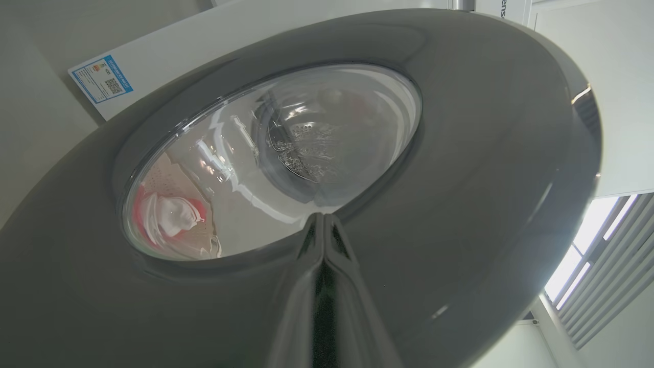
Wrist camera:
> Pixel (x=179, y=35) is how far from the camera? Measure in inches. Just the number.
15.1
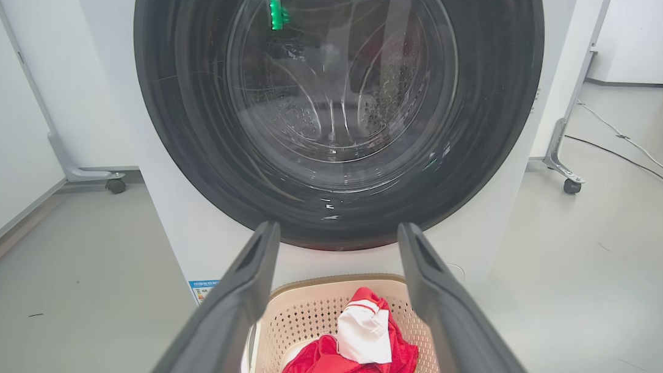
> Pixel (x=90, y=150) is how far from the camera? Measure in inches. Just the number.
41.1
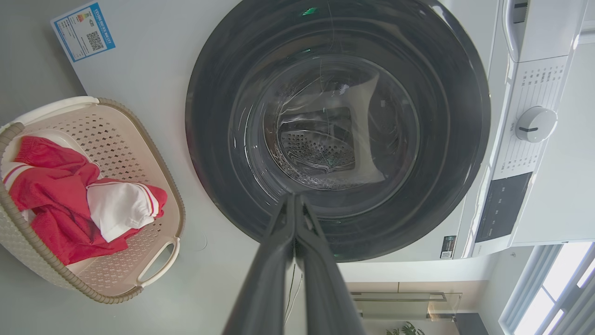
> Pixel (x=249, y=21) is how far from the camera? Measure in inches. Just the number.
11.5
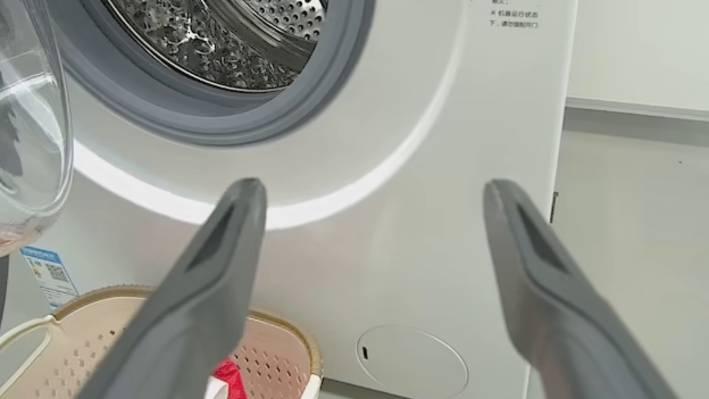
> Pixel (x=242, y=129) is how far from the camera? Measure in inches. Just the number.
17.5
